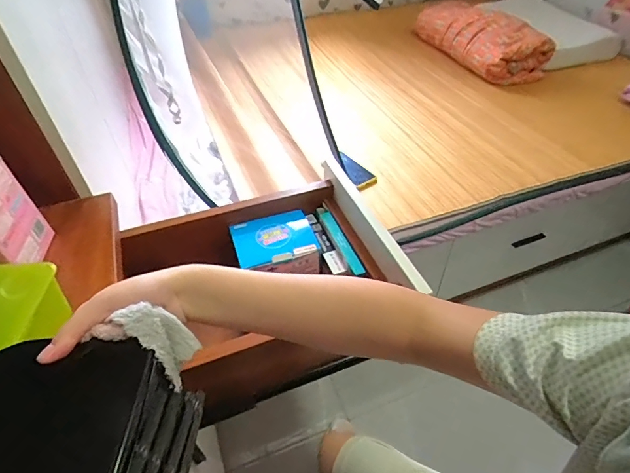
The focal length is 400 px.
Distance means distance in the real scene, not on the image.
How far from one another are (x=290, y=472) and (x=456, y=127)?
3.840ft

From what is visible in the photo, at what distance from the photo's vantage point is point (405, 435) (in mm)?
1160

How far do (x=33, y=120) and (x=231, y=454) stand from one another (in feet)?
3.067

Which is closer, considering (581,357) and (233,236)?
(581,357)

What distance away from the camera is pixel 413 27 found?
1.833 metres

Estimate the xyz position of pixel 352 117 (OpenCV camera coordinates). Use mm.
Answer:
(124, -386, 1301)

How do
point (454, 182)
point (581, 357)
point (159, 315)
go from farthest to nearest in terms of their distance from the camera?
1. point (454, 182)
2. point (159, 315)
3. point (581, 357)

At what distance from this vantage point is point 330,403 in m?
1.189

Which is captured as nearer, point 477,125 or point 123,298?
point 123,298

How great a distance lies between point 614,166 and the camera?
109.0 cm

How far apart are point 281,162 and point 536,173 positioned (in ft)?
2.481

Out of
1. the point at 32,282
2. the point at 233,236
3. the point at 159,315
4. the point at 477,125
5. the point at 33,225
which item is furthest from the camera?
the point at 477,125

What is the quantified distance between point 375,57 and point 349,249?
4.305 feet

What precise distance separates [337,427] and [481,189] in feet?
2.483

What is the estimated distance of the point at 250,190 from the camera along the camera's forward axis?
1.034 meters

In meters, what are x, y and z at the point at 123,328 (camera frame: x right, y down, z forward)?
(-0.142, 0.068, 0.301)

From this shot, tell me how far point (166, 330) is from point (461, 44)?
1675mm

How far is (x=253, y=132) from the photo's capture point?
136.4 cm

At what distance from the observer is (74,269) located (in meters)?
0.514

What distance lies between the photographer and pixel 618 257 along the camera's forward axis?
1490 millimetres

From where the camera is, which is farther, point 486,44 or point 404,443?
point 486,44

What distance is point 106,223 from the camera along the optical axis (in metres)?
0.574

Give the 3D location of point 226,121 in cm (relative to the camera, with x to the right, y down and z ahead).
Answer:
(-27.5, -35.9, 126.2)
